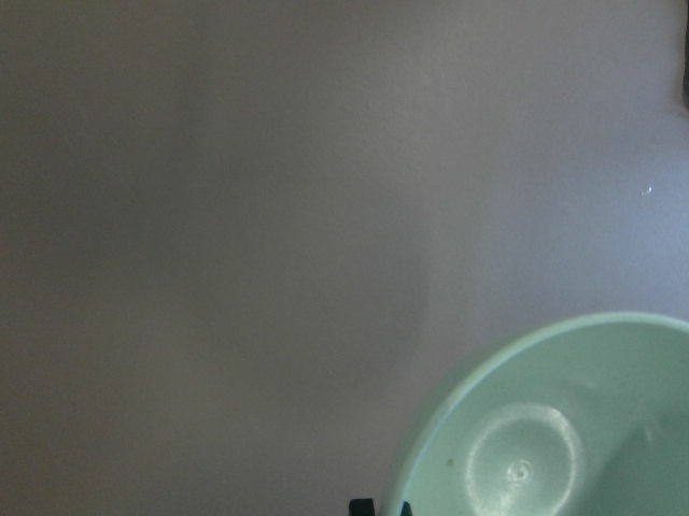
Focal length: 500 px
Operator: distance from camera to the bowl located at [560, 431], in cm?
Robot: 20.4 cm
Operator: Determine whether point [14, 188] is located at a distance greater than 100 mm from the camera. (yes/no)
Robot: Yes
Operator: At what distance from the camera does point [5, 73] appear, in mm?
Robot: 229 mm
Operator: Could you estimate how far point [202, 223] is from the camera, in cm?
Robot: 25.4 cm
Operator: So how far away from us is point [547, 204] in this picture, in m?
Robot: 0.324 m
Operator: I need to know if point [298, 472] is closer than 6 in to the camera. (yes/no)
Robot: No
